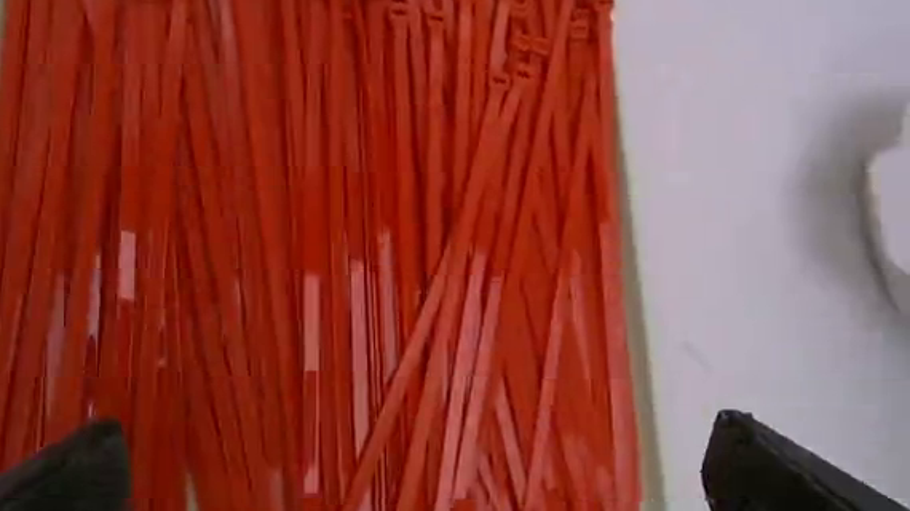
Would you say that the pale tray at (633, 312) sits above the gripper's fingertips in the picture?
Yes.
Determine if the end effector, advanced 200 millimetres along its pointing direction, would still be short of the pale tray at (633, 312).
no
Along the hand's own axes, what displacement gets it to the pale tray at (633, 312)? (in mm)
You'd move 98 millimetres to the right, 88 millimetres down and 166 millimetres forward.
